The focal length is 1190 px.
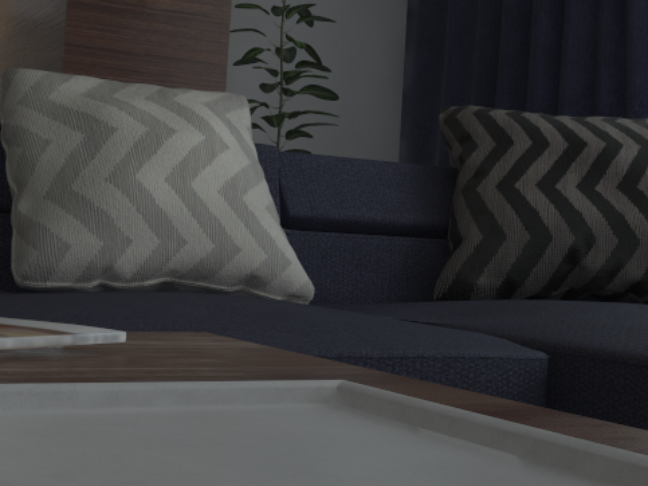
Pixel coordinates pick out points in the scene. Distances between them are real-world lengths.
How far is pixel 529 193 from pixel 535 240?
0.11 meters

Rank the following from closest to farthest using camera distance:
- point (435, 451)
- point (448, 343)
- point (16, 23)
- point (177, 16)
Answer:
point (435, 451) < point (448, 343) < point (177, 16) < point (16, 23)

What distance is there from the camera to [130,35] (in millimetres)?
3196

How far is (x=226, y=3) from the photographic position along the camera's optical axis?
3.31 meters

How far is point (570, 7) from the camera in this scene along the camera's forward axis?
12.3ft

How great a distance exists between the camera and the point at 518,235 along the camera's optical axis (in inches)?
91.6

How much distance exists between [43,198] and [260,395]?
4.93 ft

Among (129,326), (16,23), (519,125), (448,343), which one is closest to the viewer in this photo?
(129,326)

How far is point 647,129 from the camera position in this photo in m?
2.49

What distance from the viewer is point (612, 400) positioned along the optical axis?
4.76 ft

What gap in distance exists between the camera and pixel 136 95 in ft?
6.83

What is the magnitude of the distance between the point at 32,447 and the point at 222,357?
1.14 ft

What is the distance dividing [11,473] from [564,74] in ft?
11.8

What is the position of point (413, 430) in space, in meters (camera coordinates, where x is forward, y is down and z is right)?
(0.41, 0.06, 0.03)

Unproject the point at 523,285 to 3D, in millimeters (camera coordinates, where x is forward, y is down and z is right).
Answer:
(2332, 84, 395)

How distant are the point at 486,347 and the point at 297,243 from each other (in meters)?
0.86

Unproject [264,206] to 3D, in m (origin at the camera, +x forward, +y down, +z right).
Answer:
(2.06, -0.06, -0.10)

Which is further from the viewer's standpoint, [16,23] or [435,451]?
[16,23]

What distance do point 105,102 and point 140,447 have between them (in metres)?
1.73

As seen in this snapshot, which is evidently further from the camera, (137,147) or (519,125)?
(519,125)

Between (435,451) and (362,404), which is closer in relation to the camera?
(435,451)

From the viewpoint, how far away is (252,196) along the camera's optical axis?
2.05 meters

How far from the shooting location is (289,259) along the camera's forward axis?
2.02 m
